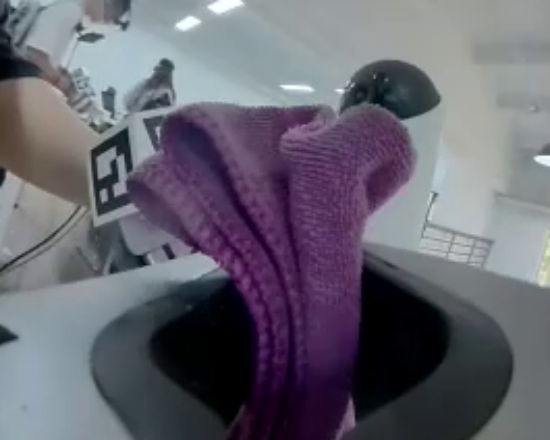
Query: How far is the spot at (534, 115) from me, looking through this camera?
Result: 4.37 m
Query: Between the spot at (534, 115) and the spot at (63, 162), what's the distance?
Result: 6.53 m
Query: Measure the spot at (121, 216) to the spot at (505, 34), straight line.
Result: 4.94 m
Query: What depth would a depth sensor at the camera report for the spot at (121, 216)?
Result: 0.21 m
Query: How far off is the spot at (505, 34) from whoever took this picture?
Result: 3.08 m
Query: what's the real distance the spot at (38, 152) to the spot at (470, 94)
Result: 5.77 m
